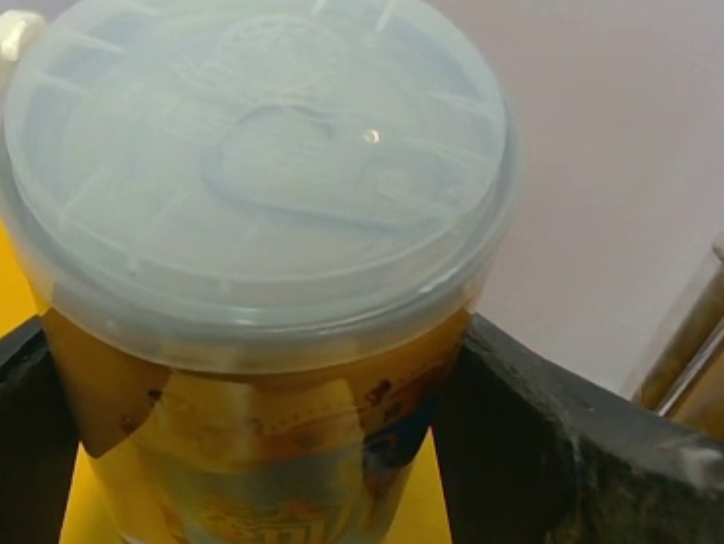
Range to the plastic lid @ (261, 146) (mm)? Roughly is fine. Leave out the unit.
88
